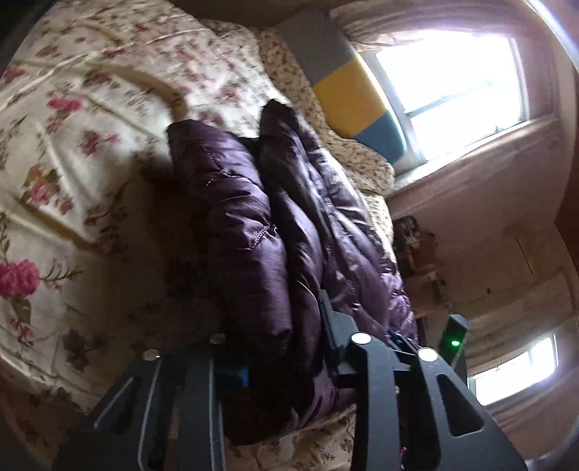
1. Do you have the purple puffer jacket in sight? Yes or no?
yes
